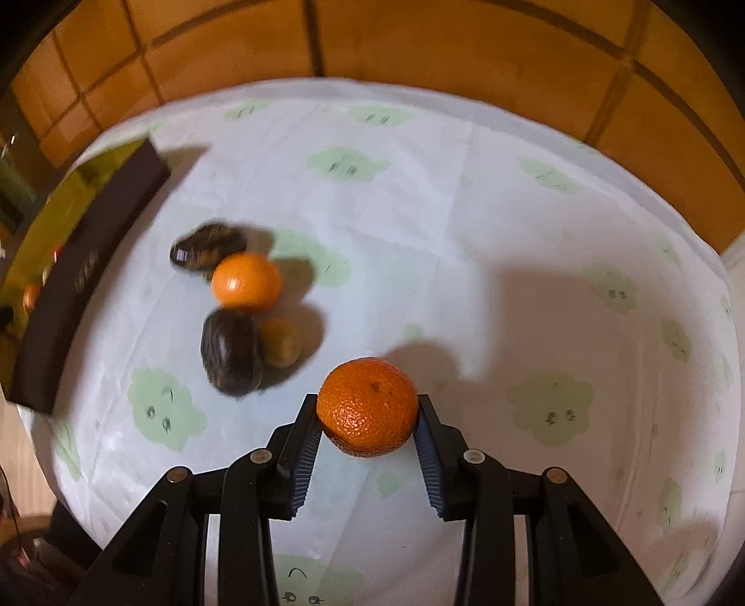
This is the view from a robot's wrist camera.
Operator: Any idea how wide the orange tangerine is?
a. 2.2 inches
b. 1.5 inches
c. 3.1 inches
d. 1.1 inches
Robot: b
Operator: What depth does the camera see the greenish-brown fruit at?
a. 5.2 inches
b. 9.6 inches
Robot: a
Operator: Need depth of the orange tangerine from the camera.
a. 6.9 inches
b. 3.8 inches
c. 2.1 inches
Robot: b
Operator: Between the orange tangerine @ x=368, y=405 and the greenish-brown fruit @ x=282, y=345, what's the distance?
a. 4.8 inches
b. 2.2 inches
Robot: b
